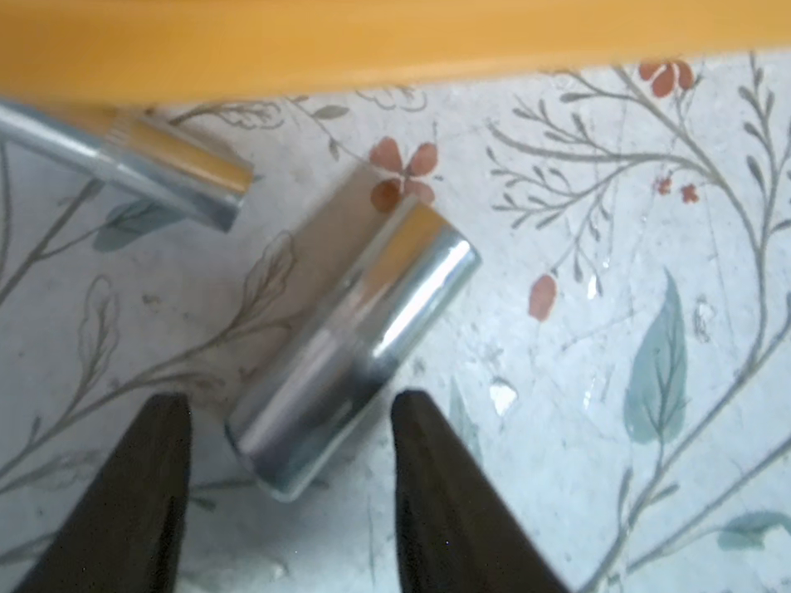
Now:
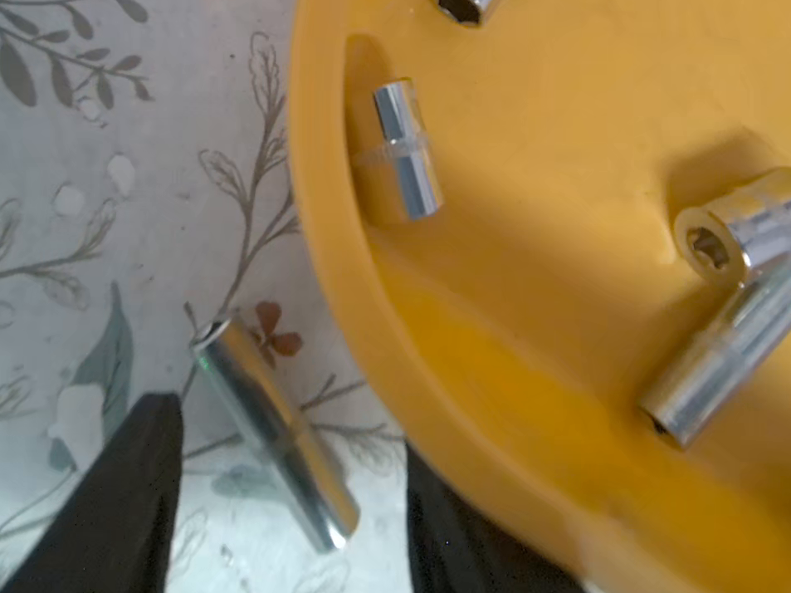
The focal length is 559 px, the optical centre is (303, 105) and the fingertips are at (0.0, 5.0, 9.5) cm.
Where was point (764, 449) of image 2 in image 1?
out of view
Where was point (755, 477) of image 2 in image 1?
out of view
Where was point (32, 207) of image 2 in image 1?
out of view
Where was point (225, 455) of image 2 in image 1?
[91, 207]
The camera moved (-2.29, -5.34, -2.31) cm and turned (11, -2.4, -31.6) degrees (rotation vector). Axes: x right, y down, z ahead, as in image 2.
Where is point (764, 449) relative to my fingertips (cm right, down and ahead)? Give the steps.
In image 1: out of view, so can't triangulate
Depth by eye ≈ 12.3 cm
Right of the camera ≈ 10.2 cm
Down from the camera ≈ 7.1 cm
Offset = (right, down, depth) - fingertips = (10.2, 7.1, 12.3) - (0.0, 5.0, 9.5) = (10.2, 2.1, 2.8) cm
Between the fingers? no
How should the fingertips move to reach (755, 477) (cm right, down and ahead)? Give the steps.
In image 1: out of view, so can't triangulate
Depth by eye ≈ 12.2 cm
Right of the camera ≈ 10.0 cm
Down from the camera ≈ 7.6 cm
Offset = (right, down, depth) - fingertips = (10.0, 7.6, 12.2) - (0.0, 5.0, 9.5) = (10.0, 2.6, 2.7) cm
Between the fingers? no
